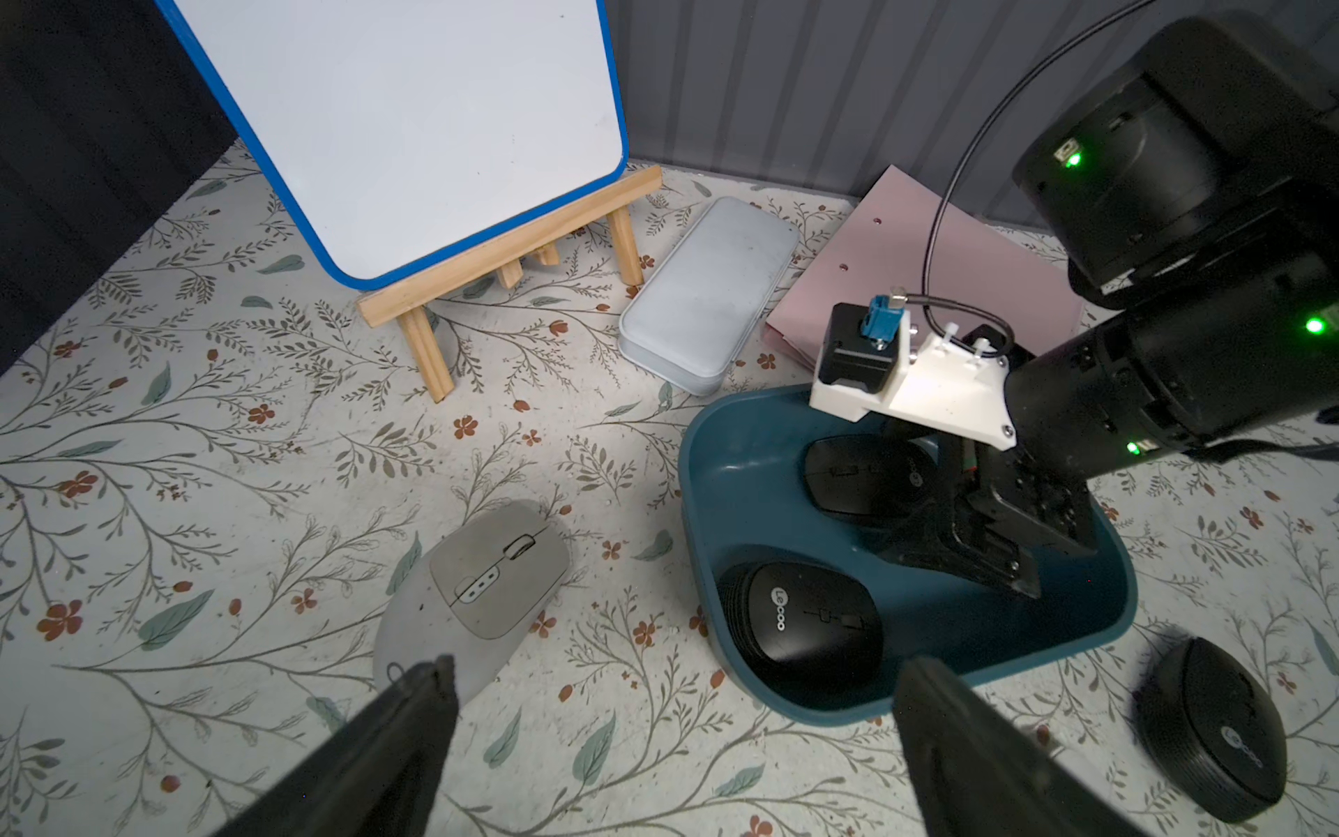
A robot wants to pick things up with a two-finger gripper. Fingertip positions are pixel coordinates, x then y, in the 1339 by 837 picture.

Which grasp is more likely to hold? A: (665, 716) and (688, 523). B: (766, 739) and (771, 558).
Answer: B

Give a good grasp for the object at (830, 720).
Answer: [[756, 735], [778, 559]]

